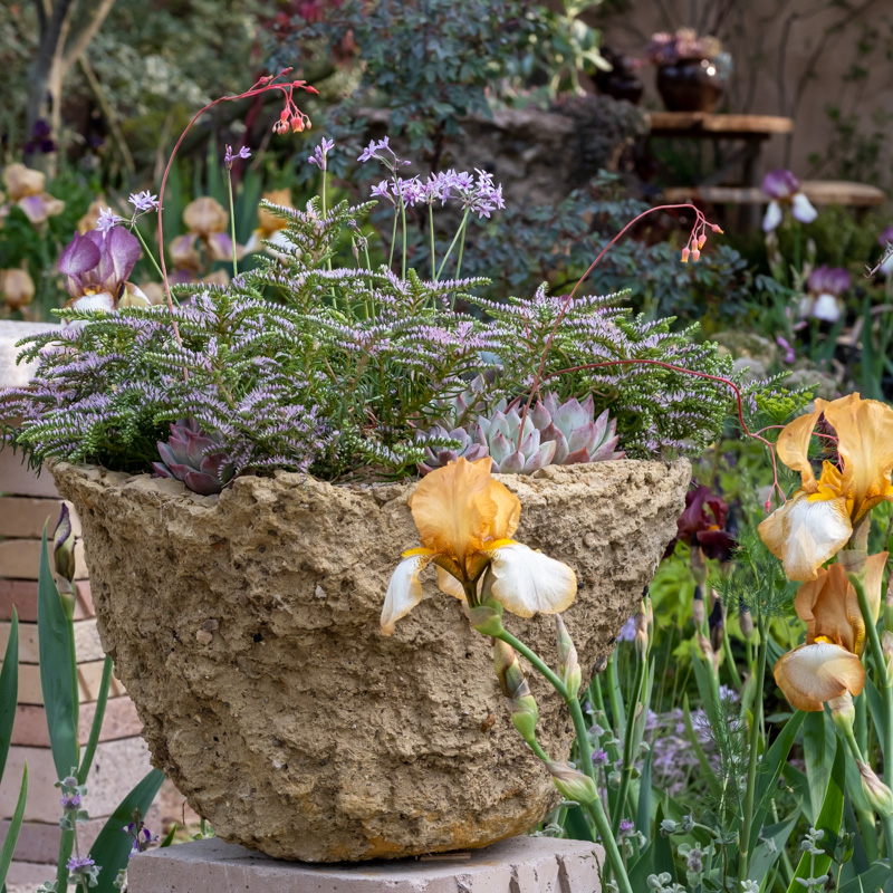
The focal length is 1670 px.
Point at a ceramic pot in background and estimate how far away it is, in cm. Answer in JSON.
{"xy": [690, 85], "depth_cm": 470.4}
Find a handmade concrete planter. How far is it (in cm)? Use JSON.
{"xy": [325, 666], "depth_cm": 118.7}
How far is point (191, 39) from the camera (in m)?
6.29
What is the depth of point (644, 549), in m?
1.28
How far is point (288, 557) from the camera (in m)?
1.16
